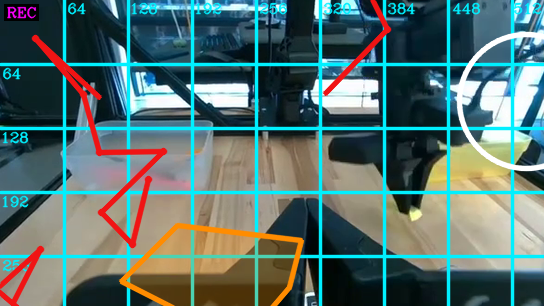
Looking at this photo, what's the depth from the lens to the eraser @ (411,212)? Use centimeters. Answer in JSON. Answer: {"result_cm": 36.2}
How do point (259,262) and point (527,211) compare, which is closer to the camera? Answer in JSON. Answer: {"result": "point (259,262)"}
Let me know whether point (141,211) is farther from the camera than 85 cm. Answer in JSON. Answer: {"result": false}
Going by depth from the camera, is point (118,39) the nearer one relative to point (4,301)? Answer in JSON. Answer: {"result": false}
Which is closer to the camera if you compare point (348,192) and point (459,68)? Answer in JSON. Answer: {"result": "point (459,68)"}
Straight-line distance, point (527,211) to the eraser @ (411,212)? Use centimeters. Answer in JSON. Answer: {"result_cm": 18.2}
